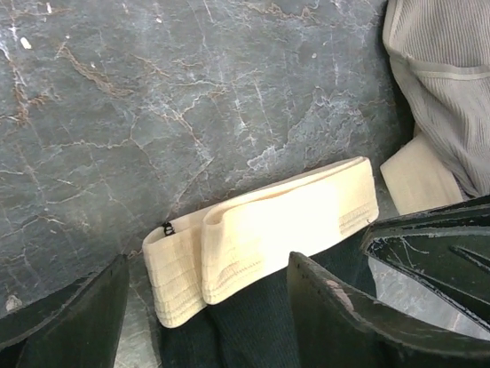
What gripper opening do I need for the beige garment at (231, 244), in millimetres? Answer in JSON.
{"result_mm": 39}
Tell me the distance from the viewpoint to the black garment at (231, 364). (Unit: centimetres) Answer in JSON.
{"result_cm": 17}
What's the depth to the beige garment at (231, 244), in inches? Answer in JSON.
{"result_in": 6}
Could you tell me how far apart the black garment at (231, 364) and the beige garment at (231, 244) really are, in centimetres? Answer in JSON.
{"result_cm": 5}
